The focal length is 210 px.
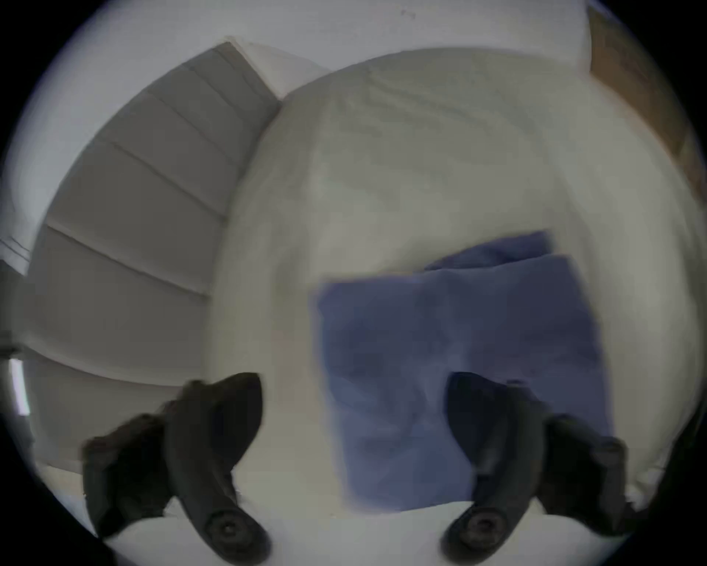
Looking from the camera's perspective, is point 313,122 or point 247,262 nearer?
point 247,262

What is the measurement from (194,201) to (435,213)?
0.409 m

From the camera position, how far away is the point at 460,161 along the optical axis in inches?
8.23

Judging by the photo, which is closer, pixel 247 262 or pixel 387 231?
pixel 387 231

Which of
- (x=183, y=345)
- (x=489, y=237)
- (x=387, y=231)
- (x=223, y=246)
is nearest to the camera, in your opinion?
(x=489, y=237)

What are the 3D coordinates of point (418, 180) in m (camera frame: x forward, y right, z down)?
(0.224, 0.077, -0.123)

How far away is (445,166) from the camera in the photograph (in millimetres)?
215

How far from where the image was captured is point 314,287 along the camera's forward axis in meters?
0.237

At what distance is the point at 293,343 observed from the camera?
0.750ft

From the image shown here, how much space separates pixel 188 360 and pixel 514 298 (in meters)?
0.440

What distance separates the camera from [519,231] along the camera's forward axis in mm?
160

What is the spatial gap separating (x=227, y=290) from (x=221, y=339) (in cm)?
8.1

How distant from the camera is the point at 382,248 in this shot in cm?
21.6

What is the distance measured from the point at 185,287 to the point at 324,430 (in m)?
0.310

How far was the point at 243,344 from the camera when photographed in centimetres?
26.0

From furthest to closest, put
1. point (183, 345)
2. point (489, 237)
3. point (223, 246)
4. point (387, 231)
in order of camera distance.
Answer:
1. point (223, 246)
2. point (183, 345)
3. point (387, 231)
4. point (489, 237)

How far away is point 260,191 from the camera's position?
366mm

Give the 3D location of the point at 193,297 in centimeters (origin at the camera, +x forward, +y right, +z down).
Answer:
(29.6, -27.9, 2.4)

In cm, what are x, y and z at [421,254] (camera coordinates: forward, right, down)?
(19.6, 6.6, -2.8)

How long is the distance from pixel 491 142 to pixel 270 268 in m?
0.355

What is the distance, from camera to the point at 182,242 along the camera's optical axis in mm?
280

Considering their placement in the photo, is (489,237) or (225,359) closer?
(489,237)

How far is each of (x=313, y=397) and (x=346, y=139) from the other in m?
0.387
